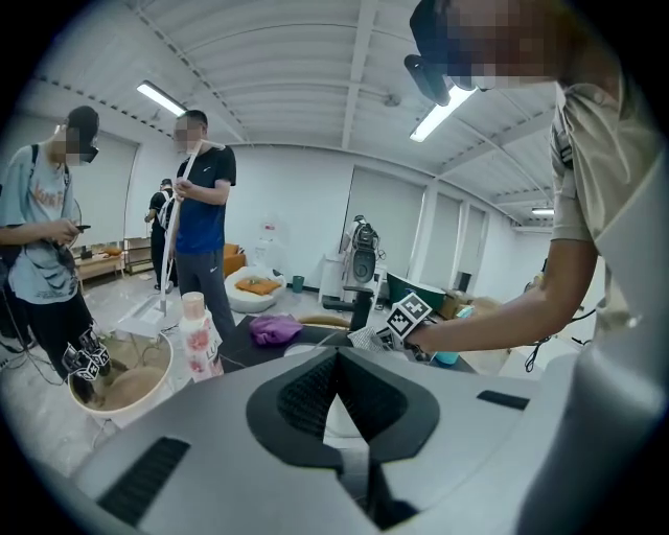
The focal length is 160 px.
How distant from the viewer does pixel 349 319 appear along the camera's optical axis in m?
2.254

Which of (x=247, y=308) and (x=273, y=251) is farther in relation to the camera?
(x=273, y=251)

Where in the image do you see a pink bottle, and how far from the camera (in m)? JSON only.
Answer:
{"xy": [199, 338], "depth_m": 0.171}

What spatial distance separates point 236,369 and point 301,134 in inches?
132.43

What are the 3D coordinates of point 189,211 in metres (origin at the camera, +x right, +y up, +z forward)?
(-0.820, 0.311, 0.698)

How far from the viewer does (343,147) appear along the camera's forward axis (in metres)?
2.385

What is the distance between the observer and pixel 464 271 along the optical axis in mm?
3093

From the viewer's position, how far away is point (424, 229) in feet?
9.509

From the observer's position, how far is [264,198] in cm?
273.1

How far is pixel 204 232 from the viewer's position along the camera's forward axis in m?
0.771

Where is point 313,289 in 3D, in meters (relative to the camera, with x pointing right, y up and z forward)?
(-0.391, -0.469, 3.036)

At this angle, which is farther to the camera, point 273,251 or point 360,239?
point 273,251

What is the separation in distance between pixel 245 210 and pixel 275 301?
6.268 ft

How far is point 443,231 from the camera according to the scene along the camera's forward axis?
2982 mm

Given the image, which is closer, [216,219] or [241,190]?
[216,219]

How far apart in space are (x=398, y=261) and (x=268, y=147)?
3.495 meters

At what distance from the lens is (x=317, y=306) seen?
246.5 centimetres

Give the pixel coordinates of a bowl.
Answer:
(123, 385)

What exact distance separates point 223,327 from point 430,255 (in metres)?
3.587
